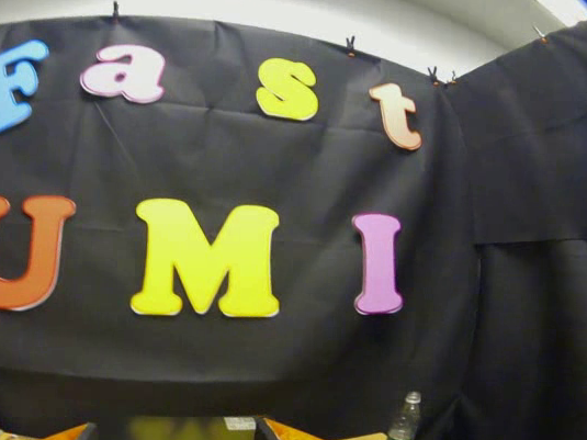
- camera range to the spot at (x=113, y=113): 74 cm
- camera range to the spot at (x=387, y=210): 96 cm
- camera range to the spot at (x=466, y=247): 102 cm
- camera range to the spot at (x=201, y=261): 72 cm
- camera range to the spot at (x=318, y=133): 99 cm
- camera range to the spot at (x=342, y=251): 86 cm
